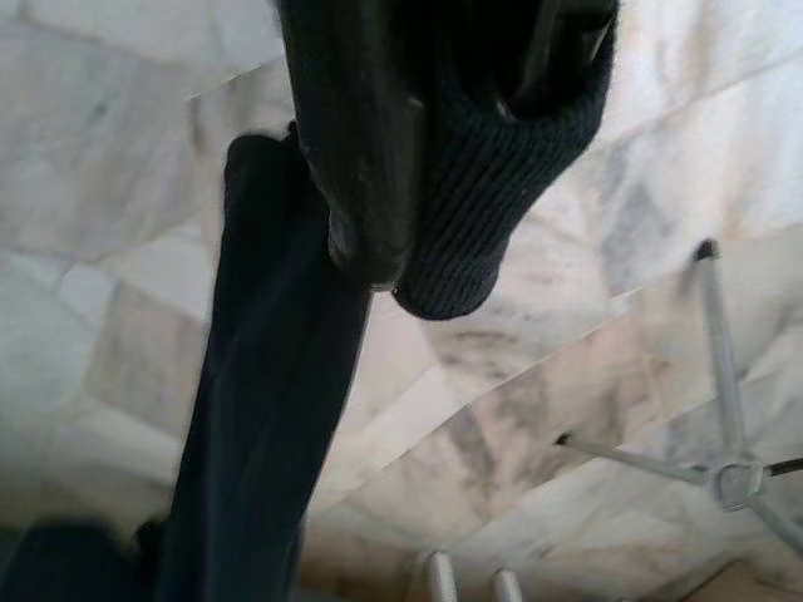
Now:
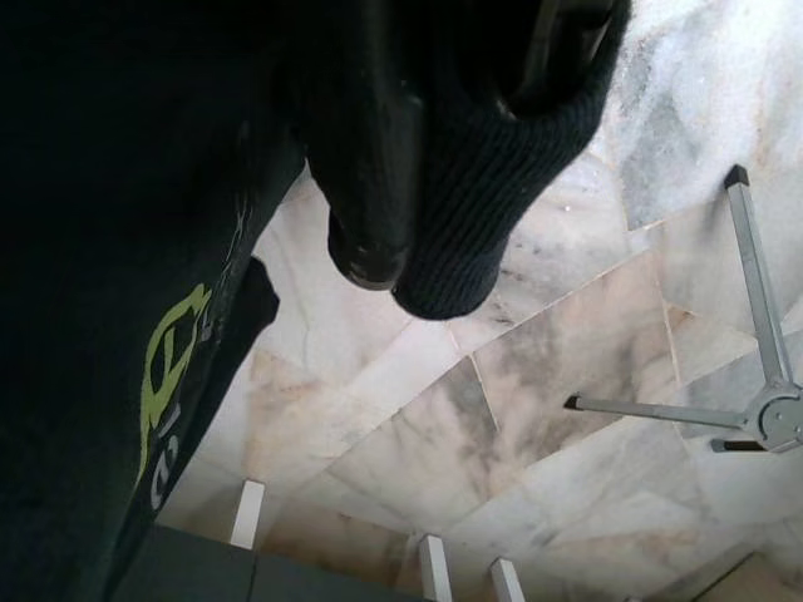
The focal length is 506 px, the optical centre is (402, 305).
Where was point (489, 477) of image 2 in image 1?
[490, 502]
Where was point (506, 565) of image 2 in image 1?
[508, 575]
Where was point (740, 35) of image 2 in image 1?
[706, 134]
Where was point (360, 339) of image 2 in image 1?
[371, 395]
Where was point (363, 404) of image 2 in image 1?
[375, 447]
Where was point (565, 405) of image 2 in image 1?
[556, 442]
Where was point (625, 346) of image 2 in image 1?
[610, 392]
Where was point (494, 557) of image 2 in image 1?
[497, 568]
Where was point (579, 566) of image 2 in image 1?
[574, 574]
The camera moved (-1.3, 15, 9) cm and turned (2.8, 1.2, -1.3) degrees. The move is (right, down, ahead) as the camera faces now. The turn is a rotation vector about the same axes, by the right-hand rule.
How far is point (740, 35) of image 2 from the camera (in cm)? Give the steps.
In image 1: (706, 134)
Lens distortion: small
Corrected for the turn = (706, 134) rotated by (-2.8, -1.2, 1.3) degrees = (691, 170)
Shift in y = 170 − 35 = 135 px
Pixels from centre = 170 − 305 = -135 px
Depth = (focal length × move down − pixels from centre × move ahead) / shift = (506 × 15 − (-135) × 9) / 135 = (7590 − (-1215)) / 135 = 8805 / 135 = 65.2 cm
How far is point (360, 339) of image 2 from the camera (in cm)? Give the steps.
In image 1: (371, 395)
Lens distortion: small
Corrected for the turn = (371, 395) rotated by (-2.8, -1.2, 1.3) degrees = (358, 420)
Shift in y = 420 − 339 = 81 px
Pixels from centre = 420 − 305 = 115 px
Depth = (focal length × move down − pixels from centre × move ahead) / shift = (506 × 15 − 115 × 9) / 81 = (7590 − 1035) / 81 = 6555 / 81 = 80.9 cm
